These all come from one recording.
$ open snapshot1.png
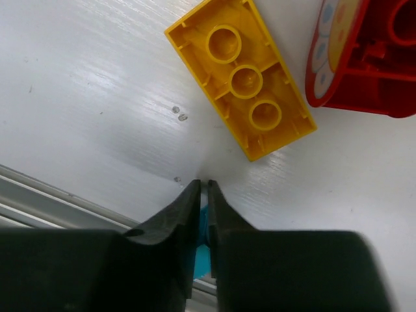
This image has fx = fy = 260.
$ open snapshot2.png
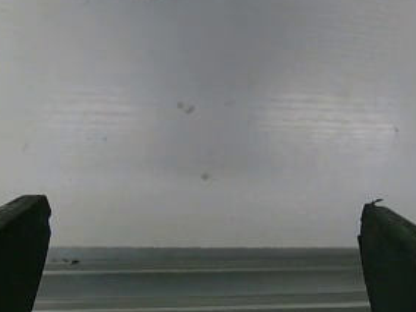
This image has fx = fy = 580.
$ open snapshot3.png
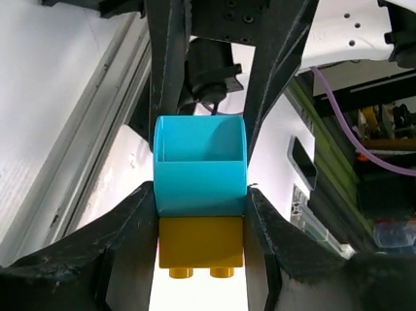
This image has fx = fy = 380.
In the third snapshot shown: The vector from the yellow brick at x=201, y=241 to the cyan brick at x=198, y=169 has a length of 0.027 m.
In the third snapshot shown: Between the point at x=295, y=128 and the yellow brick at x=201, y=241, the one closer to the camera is the yellow brick at x=201, y=241.
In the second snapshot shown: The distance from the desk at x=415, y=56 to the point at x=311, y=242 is 0.118 m.
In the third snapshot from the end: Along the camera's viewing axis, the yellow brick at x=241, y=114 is 0.107 m out.
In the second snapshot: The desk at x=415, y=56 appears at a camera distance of 0.285 m.
